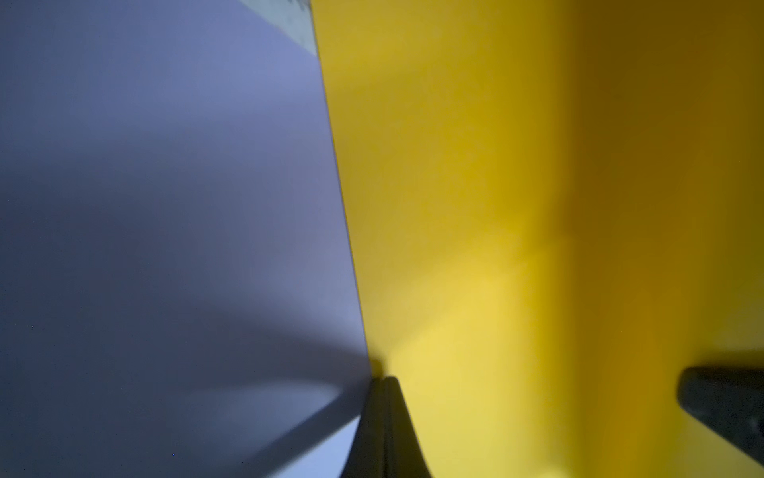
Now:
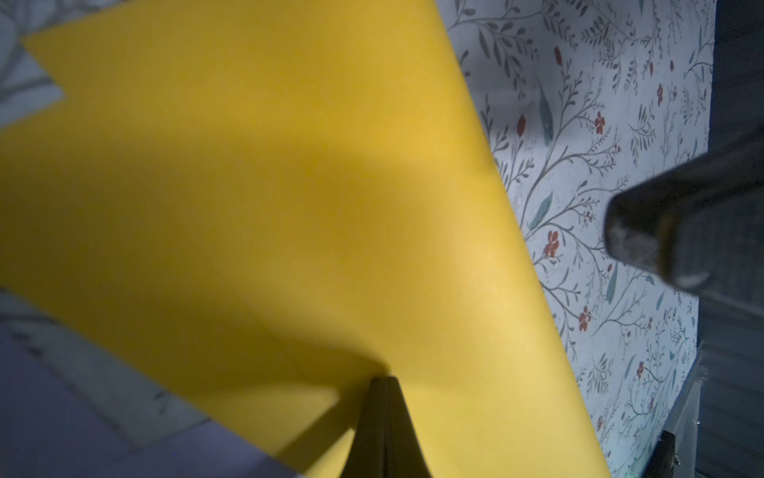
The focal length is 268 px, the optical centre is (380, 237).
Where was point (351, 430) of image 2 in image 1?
moved
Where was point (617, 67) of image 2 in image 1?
out of view
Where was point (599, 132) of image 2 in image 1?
out of view
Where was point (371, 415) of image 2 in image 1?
on the gripper
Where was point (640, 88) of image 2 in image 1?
out of view
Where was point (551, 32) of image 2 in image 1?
out of view
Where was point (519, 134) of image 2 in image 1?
out of view
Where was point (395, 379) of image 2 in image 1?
moved
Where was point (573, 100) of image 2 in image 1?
out of view
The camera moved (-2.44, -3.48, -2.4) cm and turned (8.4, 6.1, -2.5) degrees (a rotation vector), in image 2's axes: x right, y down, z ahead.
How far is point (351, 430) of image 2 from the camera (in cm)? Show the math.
Match in image 1: it moved, so can't triangulate
Depth by eye: about 8.6 cm
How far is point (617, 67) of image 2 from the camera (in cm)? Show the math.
Match in image 1: out of view, so can't triangulate
Depth by eye: about 18.9 cm
